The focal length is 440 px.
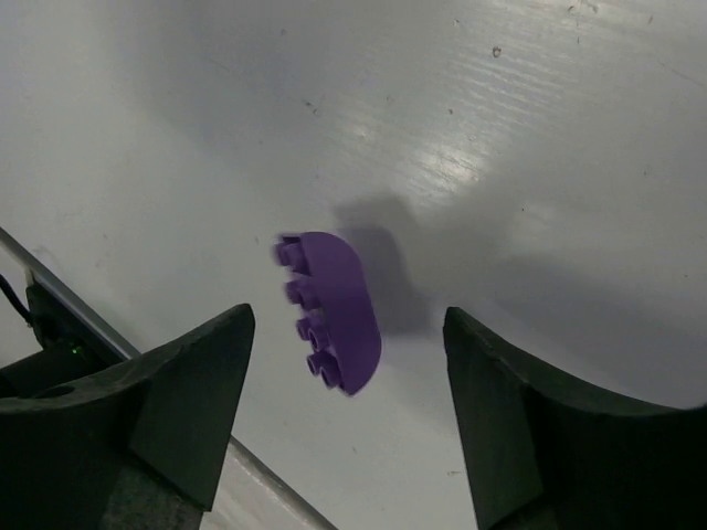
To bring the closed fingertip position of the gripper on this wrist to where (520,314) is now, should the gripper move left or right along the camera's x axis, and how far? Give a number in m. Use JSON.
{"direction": "right", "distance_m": 0.062}

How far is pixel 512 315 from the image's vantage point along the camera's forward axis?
0.16 m

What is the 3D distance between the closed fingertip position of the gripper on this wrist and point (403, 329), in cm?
4.6

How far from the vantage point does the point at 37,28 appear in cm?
26.6

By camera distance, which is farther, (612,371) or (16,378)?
(16,378)

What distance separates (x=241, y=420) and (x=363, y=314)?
0.17 meters

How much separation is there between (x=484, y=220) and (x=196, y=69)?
152 mm

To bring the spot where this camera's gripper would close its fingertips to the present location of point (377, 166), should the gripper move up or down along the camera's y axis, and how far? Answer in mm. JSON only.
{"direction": "up", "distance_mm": 56}

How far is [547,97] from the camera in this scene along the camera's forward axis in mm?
128

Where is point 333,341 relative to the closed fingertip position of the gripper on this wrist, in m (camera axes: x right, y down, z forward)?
(-0.006, 0.011, 0.013)

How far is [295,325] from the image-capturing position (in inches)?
8.89

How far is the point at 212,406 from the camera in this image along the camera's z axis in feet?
0.37

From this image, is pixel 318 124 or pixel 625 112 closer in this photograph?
pixel 625 112

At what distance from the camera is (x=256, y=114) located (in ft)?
0.63

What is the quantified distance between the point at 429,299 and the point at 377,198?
1.80 inches

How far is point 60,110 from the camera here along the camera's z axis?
0.935 feet

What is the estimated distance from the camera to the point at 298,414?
0.824 feet

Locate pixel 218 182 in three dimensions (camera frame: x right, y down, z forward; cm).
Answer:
(-7.4, -4.1, 22.1)

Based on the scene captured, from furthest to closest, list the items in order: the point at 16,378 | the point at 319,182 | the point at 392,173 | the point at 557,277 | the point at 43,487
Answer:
the point at 16,378
the point at 319,182
the point at 392,173
the point at 557,277
the point at 43,487

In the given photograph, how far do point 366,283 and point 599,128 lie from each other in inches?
4.15

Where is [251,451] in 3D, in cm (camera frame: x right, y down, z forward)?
(-7.7, 13.0, 29.8)

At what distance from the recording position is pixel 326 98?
16.9 centimetres

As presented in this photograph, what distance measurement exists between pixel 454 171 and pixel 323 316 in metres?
0.07

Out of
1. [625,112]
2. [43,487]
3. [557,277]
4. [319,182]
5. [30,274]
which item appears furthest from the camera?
[30,274]

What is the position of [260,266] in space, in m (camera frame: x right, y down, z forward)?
(-0.053, 0.002, 0.225)

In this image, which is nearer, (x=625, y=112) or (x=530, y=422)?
(x=530, y=422)

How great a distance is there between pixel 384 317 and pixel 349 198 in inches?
2.13
